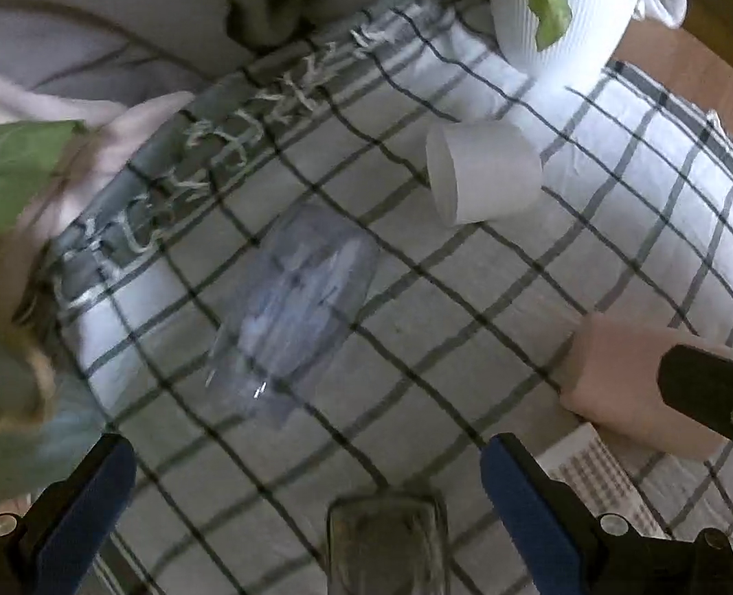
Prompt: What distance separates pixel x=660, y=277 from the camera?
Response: 264 mm

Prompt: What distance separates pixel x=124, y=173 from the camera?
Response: 291 mm

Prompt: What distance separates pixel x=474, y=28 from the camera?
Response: 357 mm

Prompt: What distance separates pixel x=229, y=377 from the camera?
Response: 276 mm

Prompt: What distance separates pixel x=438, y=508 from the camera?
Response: 194 mm

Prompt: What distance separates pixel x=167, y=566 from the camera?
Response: 231 mm

